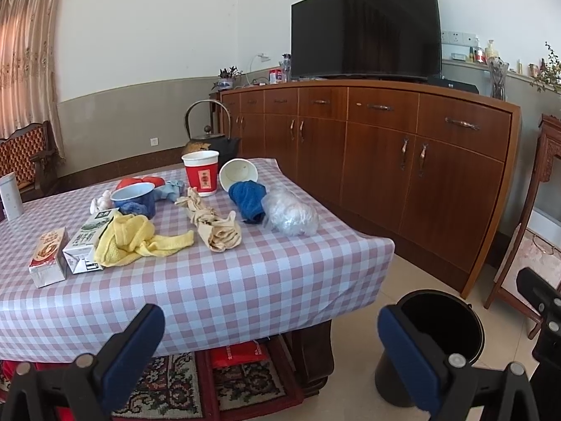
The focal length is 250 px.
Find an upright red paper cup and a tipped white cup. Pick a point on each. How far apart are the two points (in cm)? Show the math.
Upright red paper cup: at (200, 175), depth ~ 45.8 cm
Tipped white cup: at (239, 173), depth ~ 48.8 cm
Gap across the image ~ 7.1 cm
Depth gap = 48.8 - 45.8 = 3.0 cm
Distance = sqrt(gap across the image**2 + depth gap**2) = sqrt(7.1**2 + 3.0**2) = 7.7 cm
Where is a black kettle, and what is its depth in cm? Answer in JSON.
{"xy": [211, 144], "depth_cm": 57.3}
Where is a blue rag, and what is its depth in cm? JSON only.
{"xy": [248, 199], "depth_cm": 37.7}
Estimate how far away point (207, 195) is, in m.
0.48
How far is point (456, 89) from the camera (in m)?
0.65
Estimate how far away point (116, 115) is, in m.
2.09
